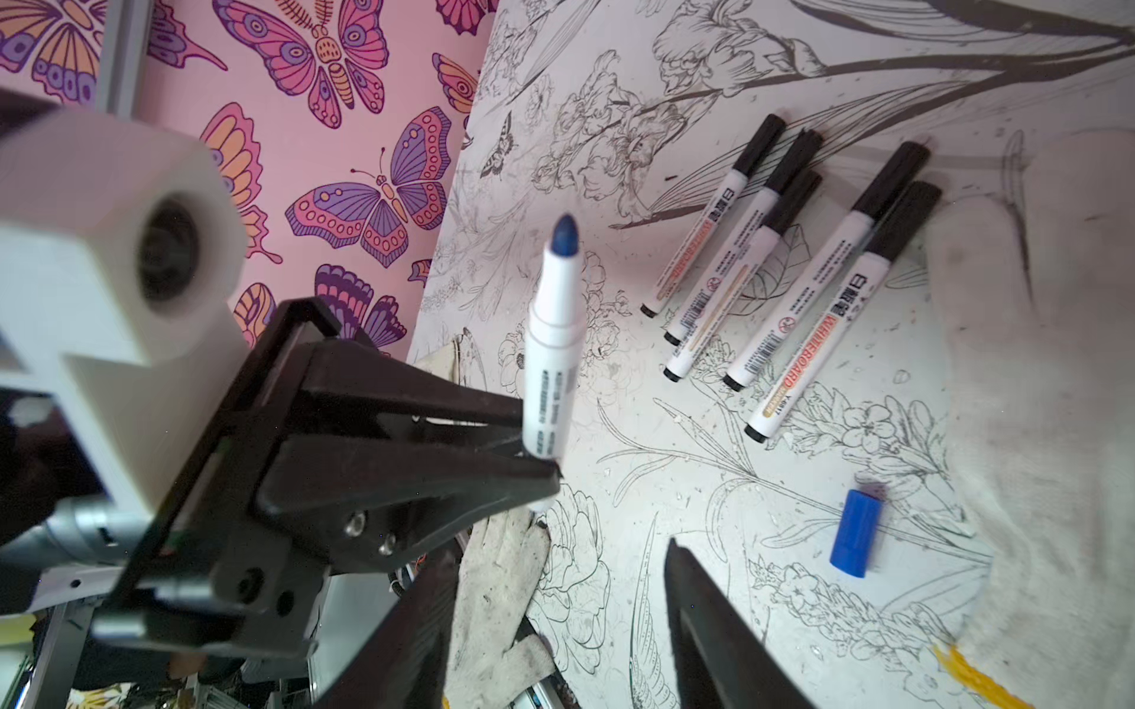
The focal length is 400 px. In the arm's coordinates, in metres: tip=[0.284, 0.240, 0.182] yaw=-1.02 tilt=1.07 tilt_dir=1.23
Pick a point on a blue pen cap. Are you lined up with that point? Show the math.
Blue pen cap: pixel (861, 508)
Where the gripper would land if lowered straight down: (816, 524)
Error right in the image ≈ 0.023 m
Error up in the image ≈ 0.009 m
Image right, in the arm's axes = (cos(yaw), sin(yaw)) = (cos(-1.02), sin(-1.02)) = (0.523, -0.852)
Image up, in the arm's axes = (-sin(yaw), cos(yaw)) = (0.852, 0.523)
Move = error right × image right + error up × image up = 0.023 × (0.523, -0.852) + 0.009 × (0.852, 0.523) = (0.020, -0.015) m
New position = tip + move = (0.284, 0.240) + (0.020, -0.015) = (0.304, 0.225) m
Distance to move = √(0.020² + (-0.015)²) = 0.025 m
Lined up (within 0.02 m)? 0.025 ≥ 0.02, so no
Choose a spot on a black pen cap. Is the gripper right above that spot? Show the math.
Black pen cap: pixel (774, 124)
Where the gripper would land if lowered straight down: (816, 524)
Error right in the image ≈ 0.017 m (measured parallel to the ground, though from here the point appears left of the landing spot)
Error up in the image ≈ 0.210 m
Image right, in the arm's axes = (cos(yaw), sin(yaw)) = (cos(-1.02), sin(-1.02)) = (0.523, -0.852)
Image up, in the arm's axes = (-sin(yaw), cos(yaw)) = (0.852, 0.523)
Move = error right × image right + error up × image up = 0.017 × (0.523, -0.852) + 0.210 × (0.852, 0.523) = (0.188, 0.095) m
New position = tip + move = (0.284, 0.240) + (0.188, 0.095) = (0.472, 0.335) m
Distance to move = √(0.188² + 0.095²) = 0.211 m
Lined up (within 0.02 m)? 0.211 ≥ 0.02, so no
